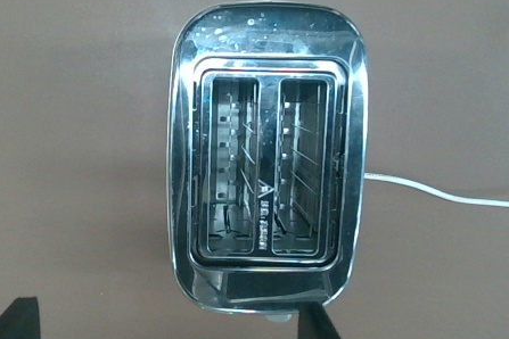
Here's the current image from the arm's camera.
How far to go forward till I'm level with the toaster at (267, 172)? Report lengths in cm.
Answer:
That'd be 18.8 cm.
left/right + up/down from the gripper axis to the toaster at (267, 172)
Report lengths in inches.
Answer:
You'd move 2.5 in right and 0.8 in up.
